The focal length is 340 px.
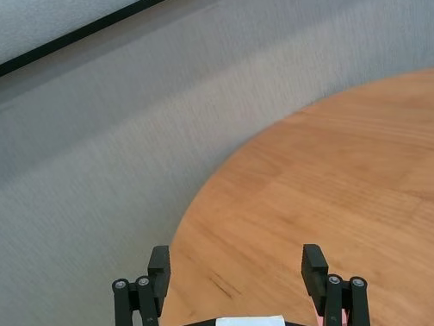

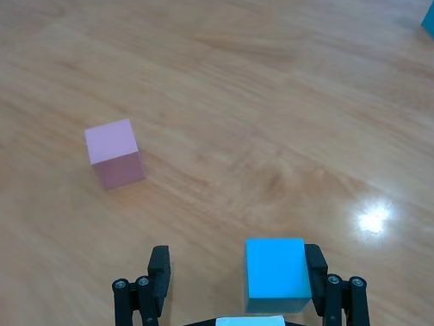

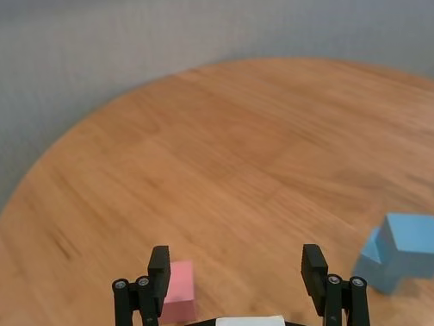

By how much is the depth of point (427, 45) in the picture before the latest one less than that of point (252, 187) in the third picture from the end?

12.3 cm

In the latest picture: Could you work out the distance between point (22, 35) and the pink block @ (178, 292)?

35.9 cm

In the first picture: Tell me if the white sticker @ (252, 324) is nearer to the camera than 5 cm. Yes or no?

no

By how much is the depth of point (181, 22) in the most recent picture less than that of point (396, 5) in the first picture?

7.8 cm

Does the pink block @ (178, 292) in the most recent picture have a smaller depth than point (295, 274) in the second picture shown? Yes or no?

no

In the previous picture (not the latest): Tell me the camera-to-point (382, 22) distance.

34.4 cm

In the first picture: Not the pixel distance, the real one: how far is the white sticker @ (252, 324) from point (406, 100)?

46.9 cm

